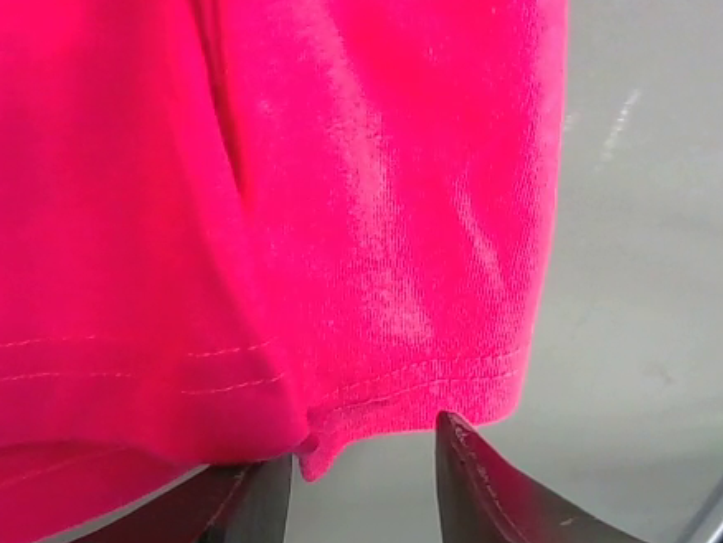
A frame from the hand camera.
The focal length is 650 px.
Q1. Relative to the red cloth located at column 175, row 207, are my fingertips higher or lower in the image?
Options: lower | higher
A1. lower

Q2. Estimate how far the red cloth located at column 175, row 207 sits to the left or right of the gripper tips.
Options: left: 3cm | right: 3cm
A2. left: 3cm

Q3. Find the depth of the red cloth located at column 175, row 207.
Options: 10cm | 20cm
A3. 10cm

